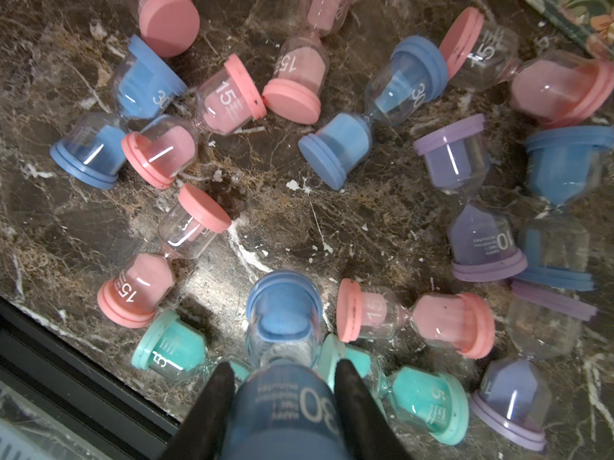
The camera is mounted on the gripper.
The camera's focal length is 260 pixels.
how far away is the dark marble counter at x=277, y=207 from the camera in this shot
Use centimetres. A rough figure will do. 21 cm
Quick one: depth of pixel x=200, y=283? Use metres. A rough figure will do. 0.21 m
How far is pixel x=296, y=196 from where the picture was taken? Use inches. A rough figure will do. 8 in
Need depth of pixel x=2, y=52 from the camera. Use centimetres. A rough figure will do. 20 cm
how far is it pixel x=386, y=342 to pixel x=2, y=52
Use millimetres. 398 mm
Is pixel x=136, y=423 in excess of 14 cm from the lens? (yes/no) yes
